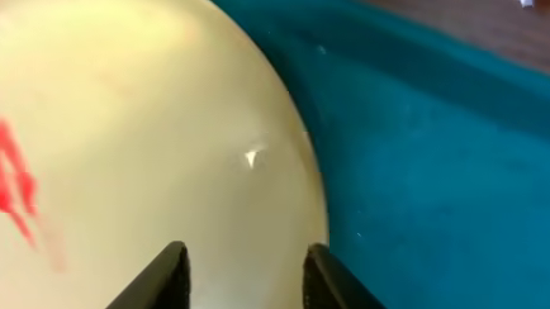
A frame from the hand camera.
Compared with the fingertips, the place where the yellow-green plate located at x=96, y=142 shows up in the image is higher.
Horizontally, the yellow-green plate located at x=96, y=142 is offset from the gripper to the left.
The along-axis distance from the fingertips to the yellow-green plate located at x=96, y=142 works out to 6 cm.
